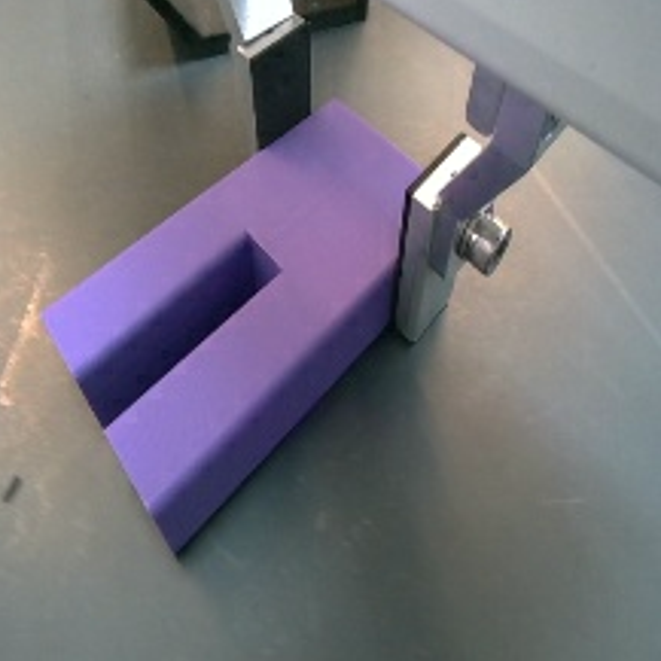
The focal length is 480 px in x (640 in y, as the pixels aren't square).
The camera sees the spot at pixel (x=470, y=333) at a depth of 137 millimeters.
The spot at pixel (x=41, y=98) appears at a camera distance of 188 millimeters.
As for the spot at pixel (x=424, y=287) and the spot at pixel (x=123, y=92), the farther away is the spot at pixel (x=123, y=92).
